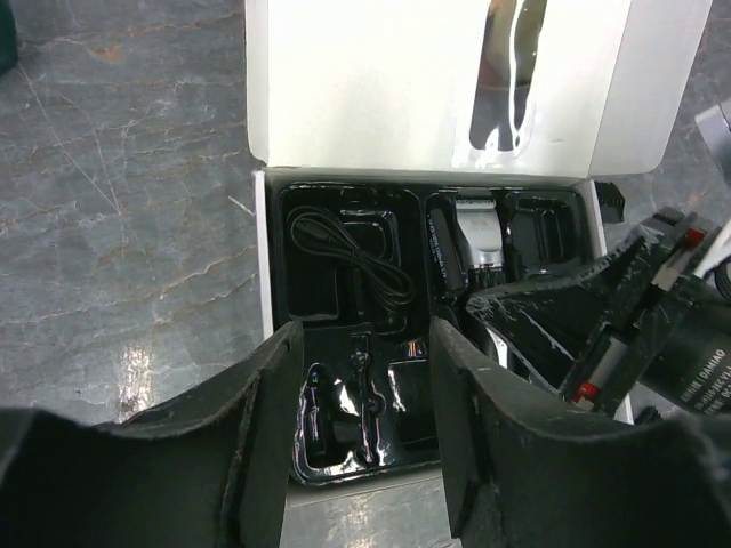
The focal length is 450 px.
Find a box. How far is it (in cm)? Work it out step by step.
Pixel: (412, 102)
Endpoints: (265, 168), (652, 168)
Apparent size = 652 - 265 = 387 px
True size ≈ 27.3 cm
Depth = focal length · true size / apparent size = 450 · 27.3 / 387 = 31.7 cm
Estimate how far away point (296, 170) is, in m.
0.289
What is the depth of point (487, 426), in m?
0.077
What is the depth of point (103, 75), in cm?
31.9
